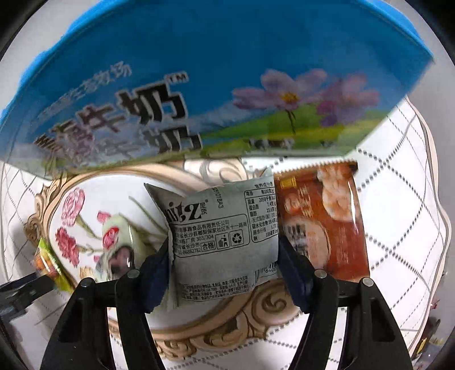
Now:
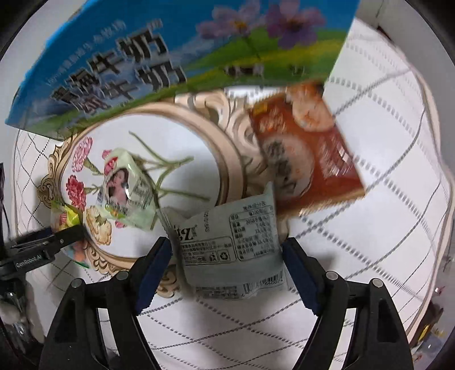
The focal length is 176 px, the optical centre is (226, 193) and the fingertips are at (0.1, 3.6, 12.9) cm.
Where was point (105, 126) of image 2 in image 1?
[100, 181]
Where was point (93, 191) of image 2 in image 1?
[88, 252]
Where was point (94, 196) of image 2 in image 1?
[89, 258]
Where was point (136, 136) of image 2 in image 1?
[139, 204]
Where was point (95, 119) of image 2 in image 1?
[88, 169]
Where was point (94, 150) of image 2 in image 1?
[87, 208]
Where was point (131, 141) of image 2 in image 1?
[133, 209]
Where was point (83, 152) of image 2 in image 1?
[74, 206]
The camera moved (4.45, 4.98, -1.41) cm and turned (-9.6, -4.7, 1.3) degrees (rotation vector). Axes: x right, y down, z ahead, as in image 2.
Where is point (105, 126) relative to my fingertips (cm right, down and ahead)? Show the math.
In image 1: (100, 181)
Lens distortion: too large to triangulate
Depth by eye: about 14.6 cm
Right of the camera: about -13.0 cm
Down from the camera: about -7.1 cm
From the fingertips = (right, down, depth) - fingertips = (-13.0, -7.1, 14.6) - (0.1, 3.6, 12.9) = (-13.1, -10.7, 1.7) cm
Between the fingers? no
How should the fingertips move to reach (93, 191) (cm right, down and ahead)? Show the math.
In image 1: (88, 252)
Lens distortion: too large to triangulate
Depth by eye: about 15.1 cm
Right of the camera: about -14.4 cm
Down from the camera: about -0.1 cm
From the fingertips = (right, down, depth) - fingertips = (-14.4, -0.1, 15.1) - (0.1, 3.6, 12.9) = (-14.5, -3.7, 2.2) cm
Between the fingers? no
